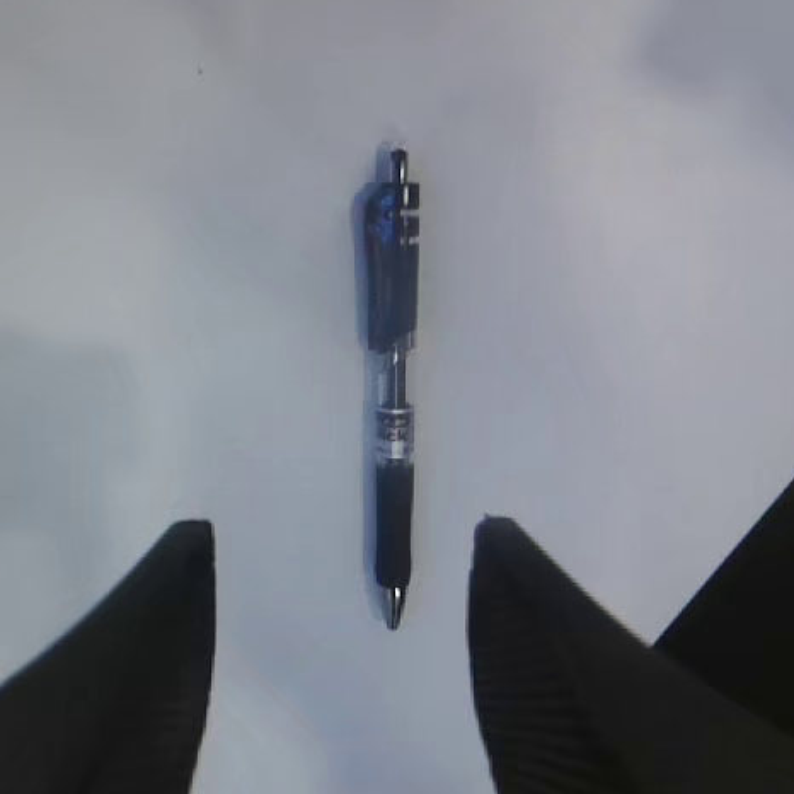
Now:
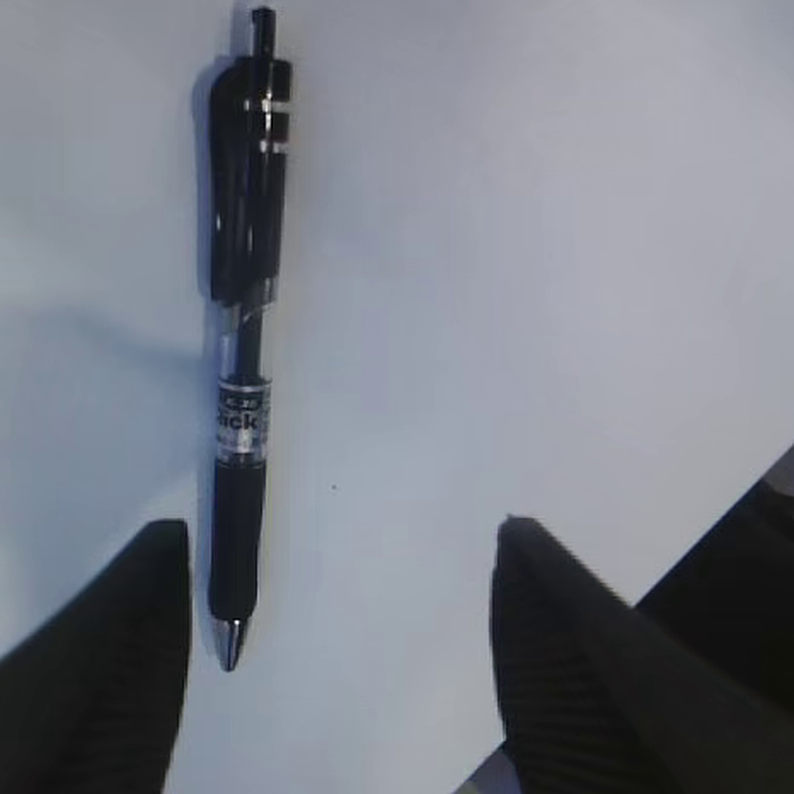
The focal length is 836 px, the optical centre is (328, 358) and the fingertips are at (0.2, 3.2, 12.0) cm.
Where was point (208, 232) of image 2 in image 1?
[365, 303]
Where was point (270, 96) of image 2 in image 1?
[405, 206]
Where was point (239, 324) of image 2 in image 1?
[390, 365]
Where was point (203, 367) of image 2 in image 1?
[366, 395]
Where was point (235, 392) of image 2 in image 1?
[389, 414]
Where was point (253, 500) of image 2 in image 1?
[405, 493]
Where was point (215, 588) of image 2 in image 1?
[380, 563]
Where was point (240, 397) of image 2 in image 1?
[393, 417]
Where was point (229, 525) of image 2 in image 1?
[388, 513]
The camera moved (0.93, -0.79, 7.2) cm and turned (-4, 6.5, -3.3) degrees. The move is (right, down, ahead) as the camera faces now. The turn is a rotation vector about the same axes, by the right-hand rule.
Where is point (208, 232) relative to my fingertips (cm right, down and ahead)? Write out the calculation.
Match in image 1: (365, 303)
Lens distortion: small
Corrected for the turn = (365, 303) rotated by (4, -6.5, 3.3) degrees = (275, 243)
Disparity in x = 275 - 208 = 67 px
Pixels from centre = 275 - 328 = -53 px
Depth = (focal length · move right - pixels from centre · move ahead) / disparity = (836 · 0.93 - (-53) · 7.2) / 67 = (777.48 - (-381.6)) / 67 = 1159.08 / 67 = 17.3 cm
Right of the camera = (x - centre x) · depth / focal length = (208 - 328) · 17.3 / 836 = -2.5 cm
Down from the camera = (y - centre y) · depth / focal length = (232 - 358) · 17.3 / 836 = -2.6 cm
Offset = (right, down, depth) - fingertips = (-2.5, -2.6, 17.3) - (0.2, 3.2, 12.0) = (-2.7, -5.8, 5.3) cm
If I closed now, would that point be between the fingertips? no
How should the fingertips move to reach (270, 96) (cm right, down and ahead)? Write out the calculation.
Match in image 1: (405, 206)
Lens distortion: small
Corrected for the turn = (405, 206) rotated by (4, -6.5, 3.3) degrees = (321, 148)
Disparity in y = 148 - 96 = 52 px
Pixels from centre = 148 - 358 = -210 px
Depth = (focal length · move down - pixels from centre · move ahead) / disparity = (836 · (-0.79) - (-210) · 7.2) / 52 = (-660.44 - (-1512)) / 52 = 851.56 / 52 = 16.4 cm
Right of the camera = (x - centre x) · depth / focal length = (270 - 328) · 16.4 / 836 = -1.1 cm
Down from the camera = (y - centre y) · depth / focal length = (96 - 358) · 16.4 / 836 = -5.1 cm
Offset = (right, down, depth) - fingertips = (-1.1, -5.1, 16.4) - (0.2, 3.2, 12.0) = (-1.3, -8.3, 4.4) cm
If I closed now, would that point be between the fingertips? no
